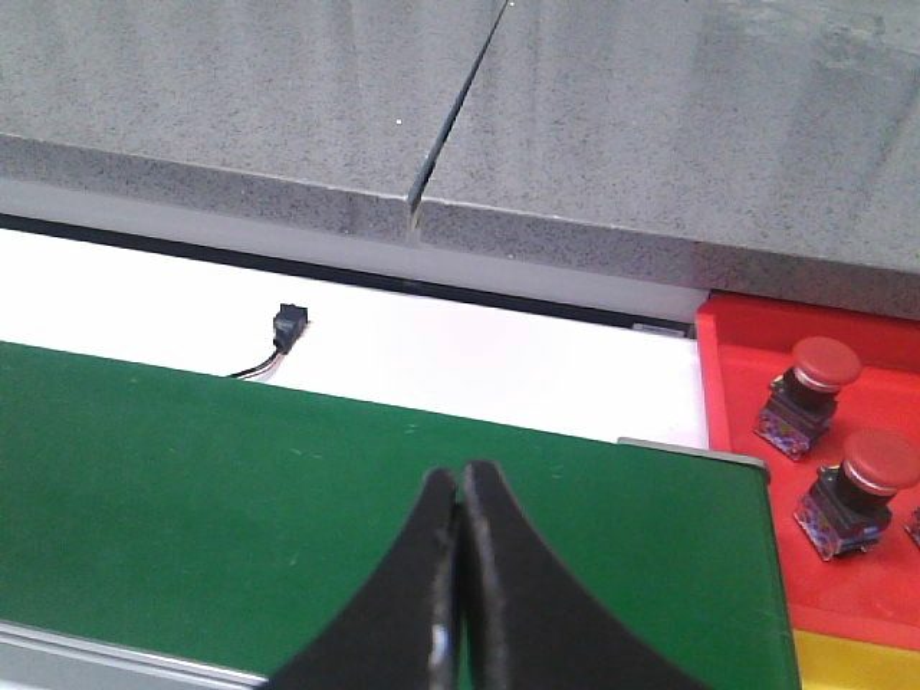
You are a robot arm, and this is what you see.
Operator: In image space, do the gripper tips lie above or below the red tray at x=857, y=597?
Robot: above
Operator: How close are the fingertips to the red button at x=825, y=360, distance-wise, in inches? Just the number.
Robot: 14.5
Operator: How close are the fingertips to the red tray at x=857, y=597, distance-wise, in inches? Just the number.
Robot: 14.4
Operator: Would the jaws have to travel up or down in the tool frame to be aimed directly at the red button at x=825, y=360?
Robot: down
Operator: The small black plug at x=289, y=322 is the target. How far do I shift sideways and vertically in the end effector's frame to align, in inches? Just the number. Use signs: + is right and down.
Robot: (-5.0, 4.1)
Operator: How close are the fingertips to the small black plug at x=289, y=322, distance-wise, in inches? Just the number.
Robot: 16.4
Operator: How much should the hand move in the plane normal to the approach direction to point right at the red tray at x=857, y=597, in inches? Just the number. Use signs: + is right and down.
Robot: (8.4, 8.0)
